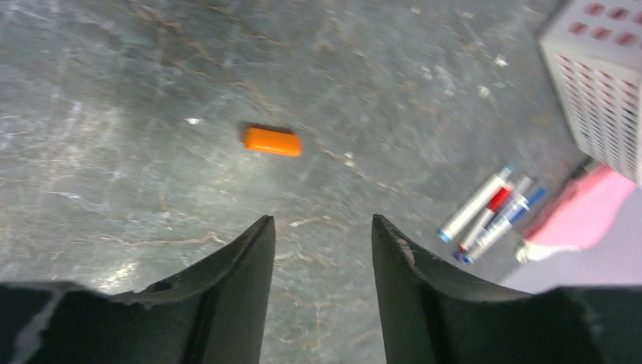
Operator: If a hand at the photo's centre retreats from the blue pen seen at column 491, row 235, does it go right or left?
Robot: left
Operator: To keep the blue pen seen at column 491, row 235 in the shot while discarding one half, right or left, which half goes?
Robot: left
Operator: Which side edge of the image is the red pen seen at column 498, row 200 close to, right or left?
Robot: right
